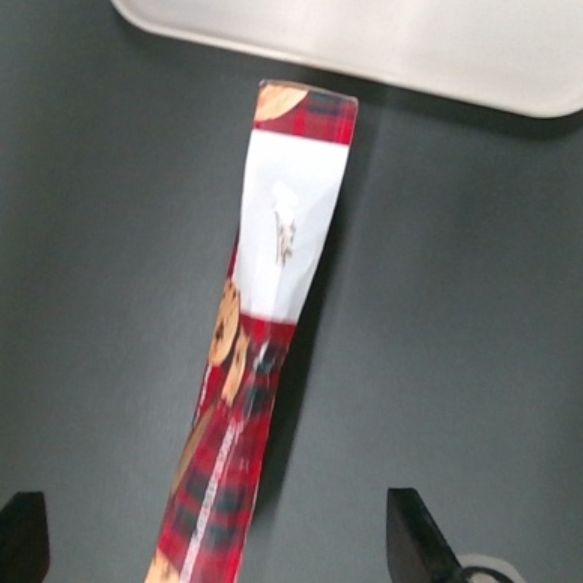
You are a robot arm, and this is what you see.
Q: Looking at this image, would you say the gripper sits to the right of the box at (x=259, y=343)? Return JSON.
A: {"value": false}
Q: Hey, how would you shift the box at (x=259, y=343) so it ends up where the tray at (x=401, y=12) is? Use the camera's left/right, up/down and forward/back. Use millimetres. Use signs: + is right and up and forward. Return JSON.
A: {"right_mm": 73, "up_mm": 163, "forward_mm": 69}
